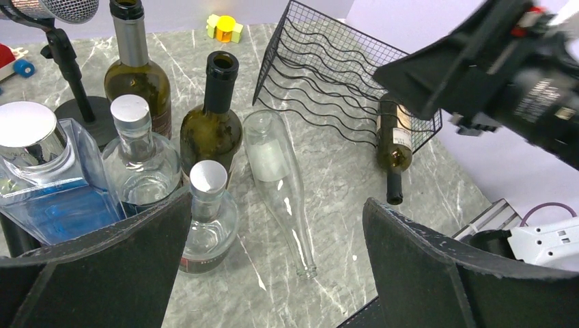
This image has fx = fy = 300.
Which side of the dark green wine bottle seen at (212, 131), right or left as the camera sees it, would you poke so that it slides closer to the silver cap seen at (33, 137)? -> right
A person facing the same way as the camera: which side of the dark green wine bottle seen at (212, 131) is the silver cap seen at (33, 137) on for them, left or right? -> left
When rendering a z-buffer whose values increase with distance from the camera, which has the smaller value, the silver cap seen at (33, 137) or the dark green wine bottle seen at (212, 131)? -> the silver cap
